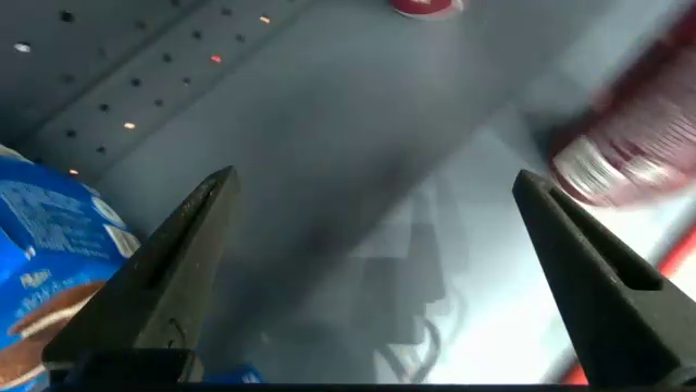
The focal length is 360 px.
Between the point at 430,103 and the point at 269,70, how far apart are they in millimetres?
120

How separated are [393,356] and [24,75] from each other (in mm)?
235

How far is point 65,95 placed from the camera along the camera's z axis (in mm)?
192

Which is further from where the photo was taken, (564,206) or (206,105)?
(206,105)

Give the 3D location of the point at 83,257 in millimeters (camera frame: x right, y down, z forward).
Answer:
(-127, 28, 168)

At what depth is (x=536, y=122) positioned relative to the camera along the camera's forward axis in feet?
0.755

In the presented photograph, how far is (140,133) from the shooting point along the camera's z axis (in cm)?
24.8

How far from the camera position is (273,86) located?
0.845ft

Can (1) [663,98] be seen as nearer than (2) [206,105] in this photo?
Yes

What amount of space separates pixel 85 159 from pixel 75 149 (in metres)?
0.011

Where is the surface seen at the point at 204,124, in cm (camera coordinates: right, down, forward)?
(-10.2, -5.4, 25.4)

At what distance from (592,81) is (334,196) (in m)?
0.190

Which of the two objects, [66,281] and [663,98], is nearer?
[663,98]

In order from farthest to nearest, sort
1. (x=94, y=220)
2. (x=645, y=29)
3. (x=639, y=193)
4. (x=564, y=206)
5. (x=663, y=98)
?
1. (x=645, y=29)
2. (x=94, y=220)
3. (x=639, y=193)
4. (x=663, y=98)
5. (x=564, y=206)

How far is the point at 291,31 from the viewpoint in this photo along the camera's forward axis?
0.271m

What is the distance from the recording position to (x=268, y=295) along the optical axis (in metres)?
0.213

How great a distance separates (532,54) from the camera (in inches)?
9.74

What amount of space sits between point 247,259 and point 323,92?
4.96 inches

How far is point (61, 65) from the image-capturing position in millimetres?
180

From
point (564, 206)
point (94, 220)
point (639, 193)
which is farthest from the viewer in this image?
point (94, 220)

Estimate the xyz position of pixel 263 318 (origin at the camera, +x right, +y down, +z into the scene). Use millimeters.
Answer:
(-50, 70, 209)

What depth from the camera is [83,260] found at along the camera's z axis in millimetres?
168

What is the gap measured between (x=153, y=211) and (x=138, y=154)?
4.7 cm
